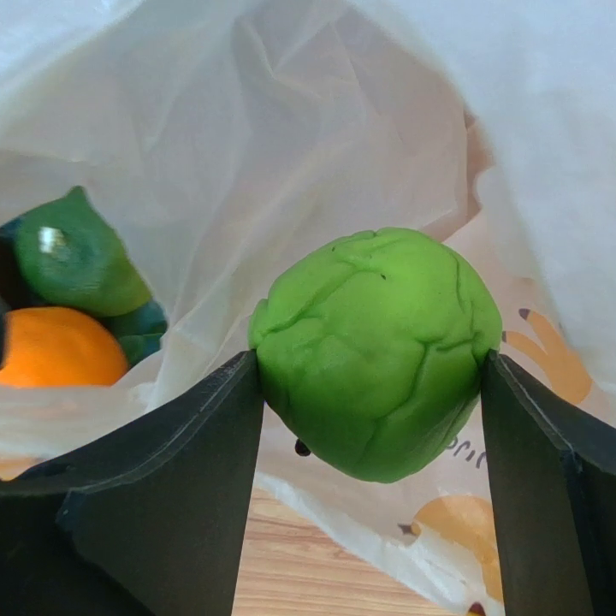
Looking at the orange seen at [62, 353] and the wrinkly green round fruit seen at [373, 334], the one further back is the orange.
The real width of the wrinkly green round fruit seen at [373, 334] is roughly 6.3 cm.
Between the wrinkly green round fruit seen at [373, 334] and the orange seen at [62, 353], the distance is 18.5 cm.
